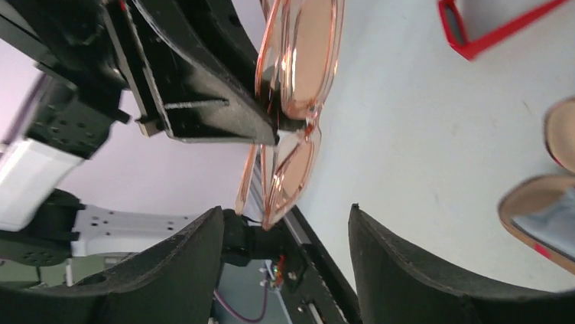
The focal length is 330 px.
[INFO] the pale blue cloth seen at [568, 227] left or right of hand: Right
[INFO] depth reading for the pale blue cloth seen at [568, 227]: 203 millimetres
